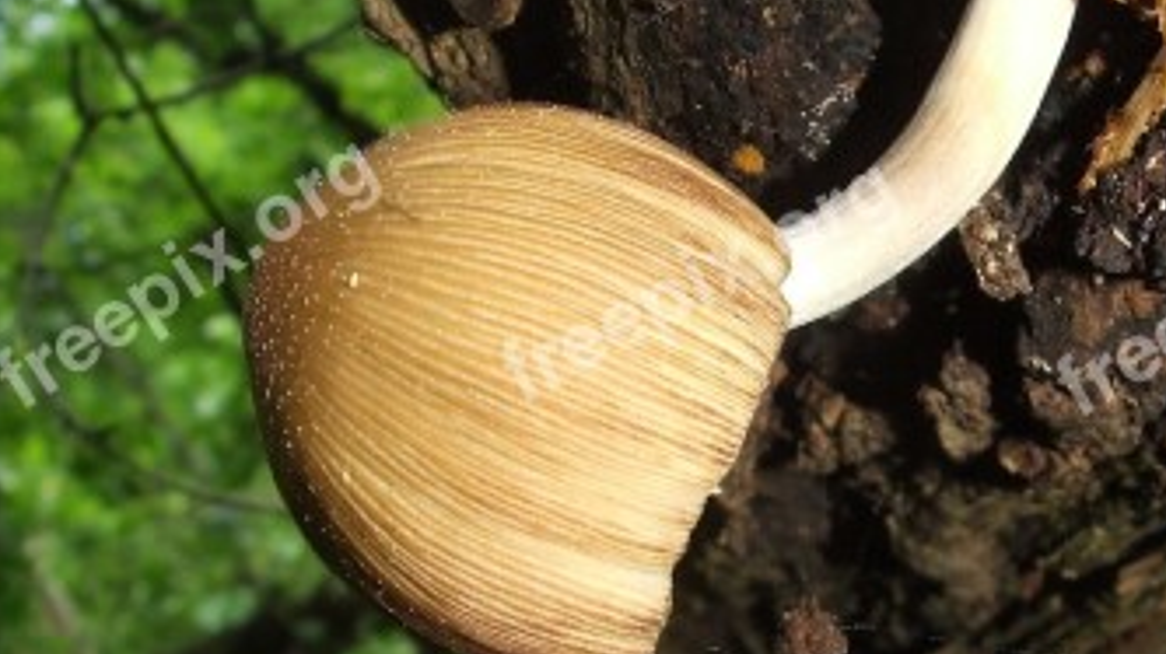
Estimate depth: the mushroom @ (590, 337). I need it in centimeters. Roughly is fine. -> 12
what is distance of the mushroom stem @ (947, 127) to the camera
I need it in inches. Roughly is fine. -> 5
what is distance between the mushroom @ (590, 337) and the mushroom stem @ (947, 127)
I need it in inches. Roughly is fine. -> 1
